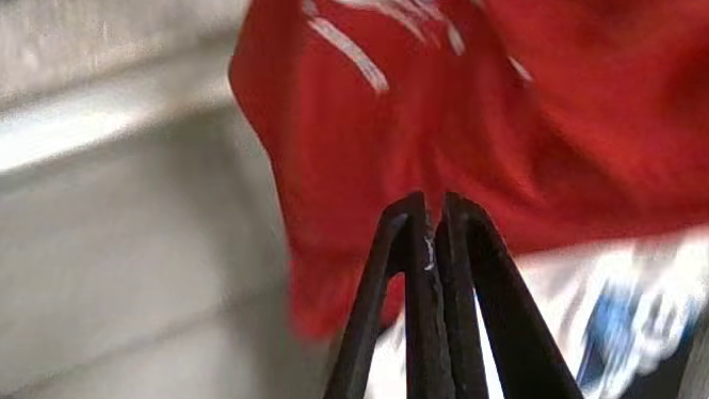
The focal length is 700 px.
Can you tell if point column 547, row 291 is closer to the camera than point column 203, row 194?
yes
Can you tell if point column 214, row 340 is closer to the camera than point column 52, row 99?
no
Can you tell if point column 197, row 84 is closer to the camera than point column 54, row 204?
yes
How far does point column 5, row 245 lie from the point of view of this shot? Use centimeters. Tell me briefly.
Around 88.1 centimeters.
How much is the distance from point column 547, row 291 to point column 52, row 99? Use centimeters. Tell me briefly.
Approximately 50.9 centimeters.
